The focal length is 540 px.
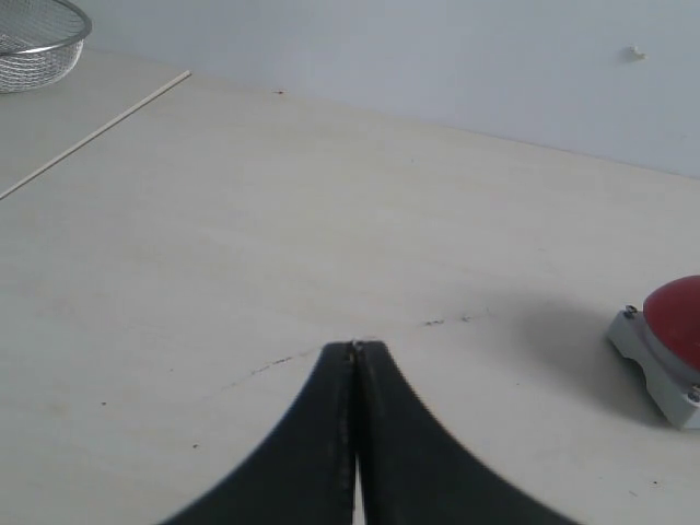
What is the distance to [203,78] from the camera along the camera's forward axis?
0.688 metres

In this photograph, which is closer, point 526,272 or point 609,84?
point 526,272

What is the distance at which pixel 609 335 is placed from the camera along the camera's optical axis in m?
0.384

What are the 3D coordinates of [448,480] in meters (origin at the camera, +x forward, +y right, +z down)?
(0.067, 0.012, 0.030)

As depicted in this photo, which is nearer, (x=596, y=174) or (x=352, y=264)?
(x=352, y=264)

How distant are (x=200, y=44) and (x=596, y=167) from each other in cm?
49.3

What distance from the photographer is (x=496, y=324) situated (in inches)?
15.17

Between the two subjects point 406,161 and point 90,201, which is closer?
point 90,201

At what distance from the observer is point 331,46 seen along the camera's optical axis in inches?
24.86

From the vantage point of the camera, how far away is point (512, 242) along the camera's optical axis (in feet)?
1.554

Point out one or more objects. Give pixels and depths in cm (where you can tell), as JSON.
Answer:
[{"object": "red button", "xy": [674, 326], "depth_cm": 32.1}, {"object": "wire mesh basket", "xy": [39, 44]}]

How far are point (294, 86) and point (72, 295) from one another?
405 mm

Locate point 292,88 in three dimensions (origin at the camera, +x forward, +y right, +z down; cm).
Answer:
(67.4, -6.9, -18.8)

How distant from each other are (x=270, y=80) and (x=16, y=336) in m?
0.446

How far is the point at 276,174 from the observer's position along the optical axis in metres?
0.517

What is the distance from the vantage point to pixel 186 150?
532 mm

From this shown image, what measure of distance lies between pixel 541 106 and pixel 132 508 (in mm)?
560

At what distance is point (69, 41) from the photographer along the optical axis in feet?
1.747
